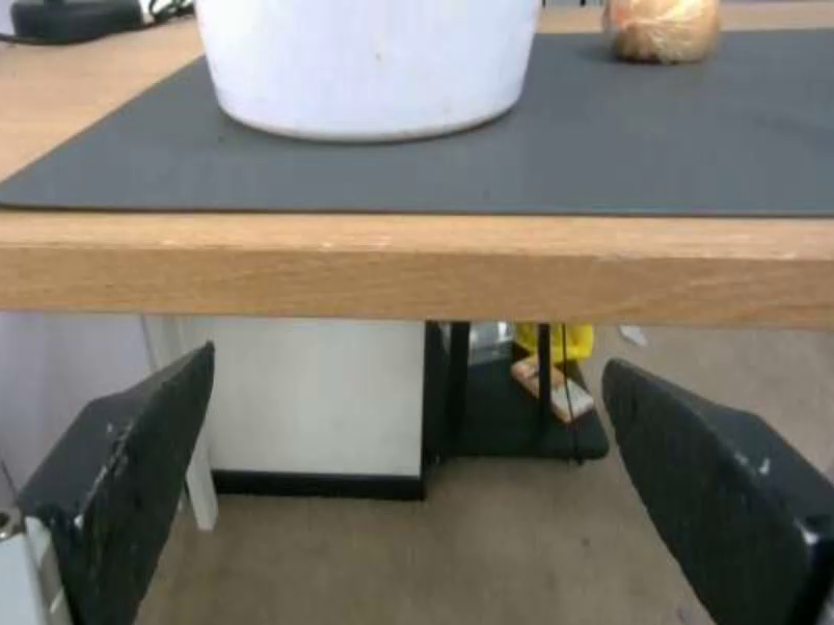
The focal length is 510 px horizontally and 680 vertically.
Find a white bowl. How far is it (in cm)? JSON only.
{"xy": [303, 69], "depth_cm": 24.9}
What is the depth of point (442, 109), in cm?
26.6
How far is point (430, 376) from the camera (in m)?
1.115
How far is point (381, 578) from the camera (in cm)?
102.7
